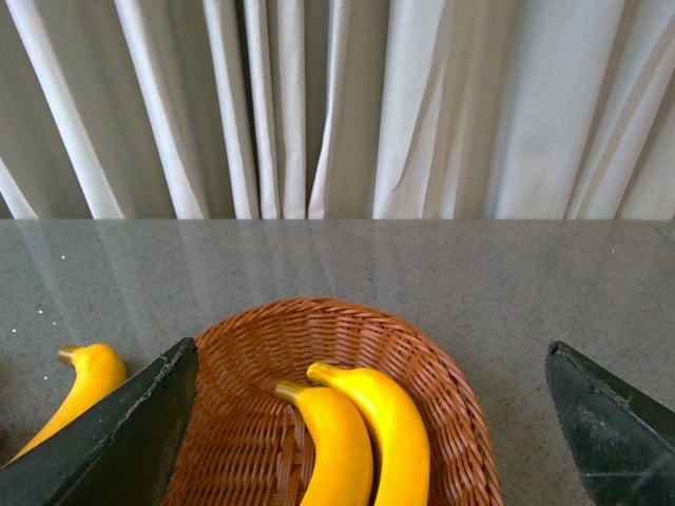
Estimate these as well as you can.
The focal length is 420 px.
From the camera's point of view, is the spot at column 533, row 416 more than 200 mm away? Yes.
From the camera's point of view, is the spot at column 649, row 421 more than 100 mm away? No.
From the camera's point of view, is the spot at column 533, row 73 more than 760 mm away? No.
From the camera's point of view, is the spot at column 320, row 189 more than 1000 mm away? No.
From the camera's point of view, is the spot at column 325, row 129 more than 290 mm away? Yes.
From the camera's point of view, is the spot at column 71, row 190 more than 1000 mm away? No.
